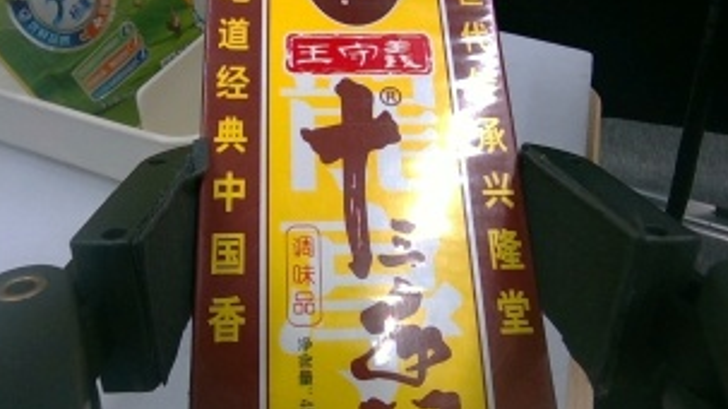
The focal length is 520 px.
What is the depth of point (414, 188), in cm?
8.6
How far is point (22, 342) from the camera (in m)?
0.05
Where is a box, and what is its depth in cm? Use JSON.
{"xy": [368, 328], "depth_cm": 7.8}
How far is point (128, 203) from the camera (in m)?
0.07
